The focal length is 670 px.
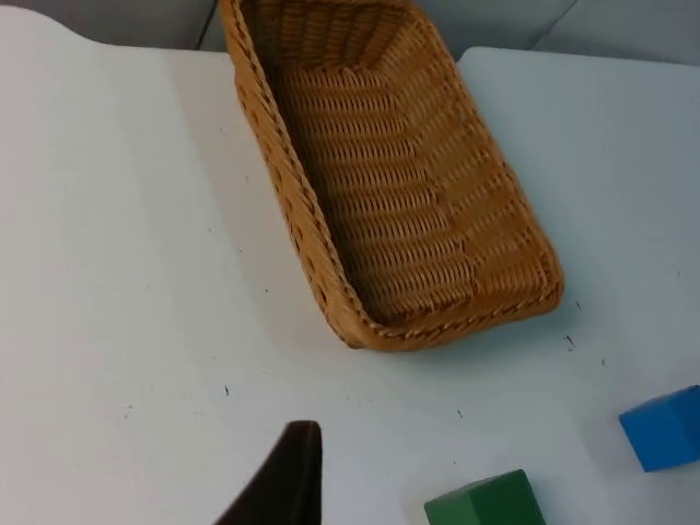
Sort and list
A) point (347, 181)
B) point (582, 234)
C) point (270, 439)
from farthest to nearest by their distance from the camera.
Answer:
point (582, 234)
point (347, 181)
point (270, 439)

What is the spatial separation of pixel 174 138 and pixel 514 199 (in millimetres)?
261

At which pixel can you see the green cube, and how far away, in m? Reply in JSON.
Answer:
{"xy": [487, 504], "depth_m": 0.406}

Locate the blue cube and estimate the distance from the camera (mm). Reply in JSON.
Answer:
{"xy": [666, 428], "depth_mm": 530}

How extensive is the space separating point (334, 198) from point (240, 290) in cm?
11.4

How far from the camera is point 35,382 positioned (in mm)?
370

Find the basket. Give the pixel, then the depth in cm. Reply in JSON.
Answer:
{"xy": [394, 186], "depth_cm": 55.5}

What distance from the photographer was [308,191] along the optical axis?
1.408 feet

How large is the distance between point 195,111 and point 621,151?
489mm

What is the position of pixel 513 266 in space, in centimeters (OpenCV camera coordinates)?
(12.4, -0.6, 52.4)

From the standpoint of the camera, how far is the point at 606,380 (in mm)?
578

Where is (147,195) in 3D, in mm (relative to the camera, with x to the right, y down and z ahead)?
(-140, -54, 455)

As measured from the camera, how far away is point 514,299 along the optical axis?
0.485 metres

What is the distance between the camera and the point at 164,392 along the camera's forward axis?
0.400m

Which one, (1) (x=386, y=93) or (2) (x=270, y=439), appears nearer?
(2) (x=270, y=439)

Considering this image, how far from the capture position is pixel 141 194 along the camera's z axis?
1.489 feet

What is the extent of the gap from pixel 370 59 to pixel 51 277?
1.111 feet

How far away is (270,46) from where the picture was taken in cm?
54.0

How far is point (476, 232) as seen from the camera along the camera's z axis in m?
0.548

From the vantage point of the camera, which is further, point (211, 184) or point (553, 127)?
point (553, 127)
